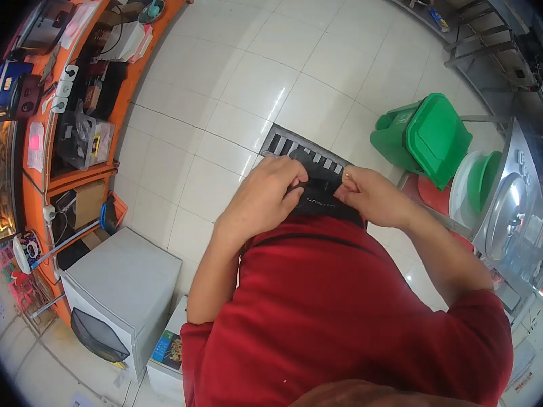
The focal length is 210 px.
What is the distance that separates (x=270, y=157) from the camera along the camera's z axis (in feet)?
1.07

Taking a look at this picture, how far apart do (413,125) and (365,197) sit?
73.6cm

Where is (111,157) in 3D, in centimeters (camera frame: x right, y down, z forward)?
(-121.7, -35.6, 120.8)

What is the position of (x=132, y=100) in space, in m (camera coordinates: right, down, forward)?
(-1.073, -0.794, 1.187)

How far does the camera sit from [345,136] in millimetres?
1263

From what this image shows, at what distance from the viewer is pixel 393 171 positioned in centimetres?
124.2

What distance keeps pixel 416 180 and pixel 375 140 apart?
0.40 m

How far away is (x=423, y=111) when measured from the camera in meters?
0.68

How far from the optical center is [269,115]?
124.5 cm

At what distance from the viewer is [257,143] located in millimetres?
1301

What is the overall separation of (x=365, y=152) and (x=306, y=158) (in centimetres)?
41.3

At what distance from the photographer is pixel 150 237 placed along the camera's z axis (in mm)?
1499

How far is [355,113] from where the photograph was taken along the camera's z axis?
3.964 ft

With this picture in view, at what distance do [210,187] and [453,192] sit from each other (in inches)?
58.67

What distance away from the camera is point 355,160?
50.47 inches

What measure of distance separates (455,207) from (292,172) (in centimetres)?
105.0

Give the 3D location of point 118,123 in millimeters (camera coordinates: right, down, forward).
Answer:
(-1127, -594, 1141)
